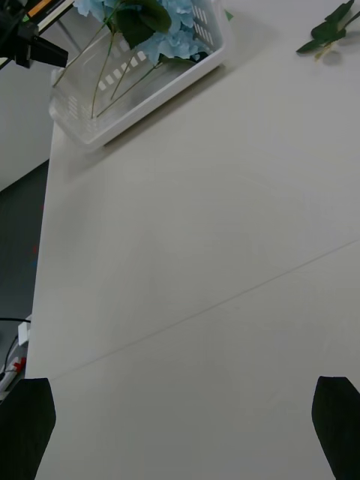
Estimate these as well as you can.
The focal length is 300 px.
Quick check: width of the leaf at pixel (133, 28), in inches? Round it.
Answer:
2
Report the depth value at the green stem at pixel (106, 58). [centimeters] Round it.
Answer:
71
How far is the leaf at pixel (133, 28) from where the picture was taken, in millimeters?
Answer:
577
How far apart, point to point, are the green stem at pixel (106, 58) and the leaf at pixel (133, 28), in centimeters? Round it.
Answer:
16
